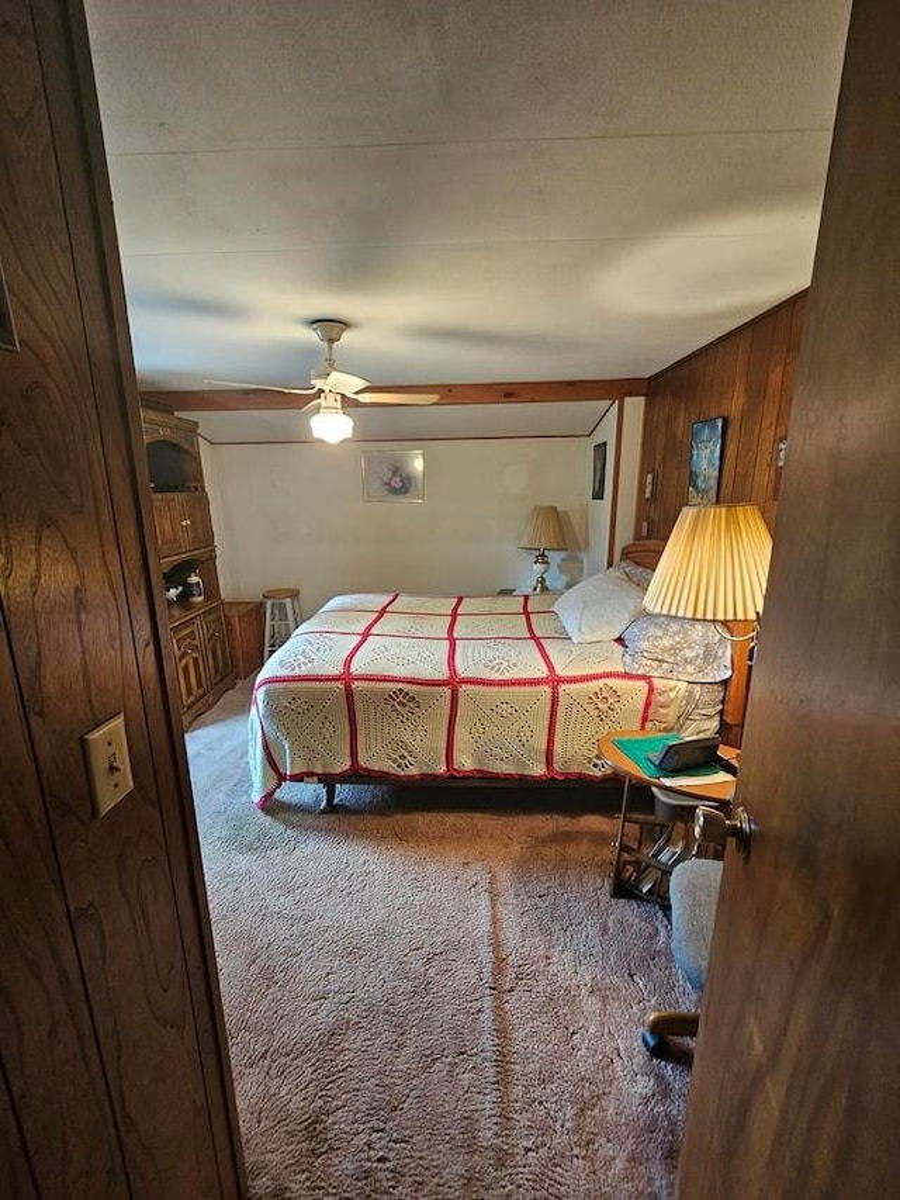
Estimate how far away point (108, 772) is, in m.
0.66
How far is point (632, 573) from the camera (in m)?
3.10
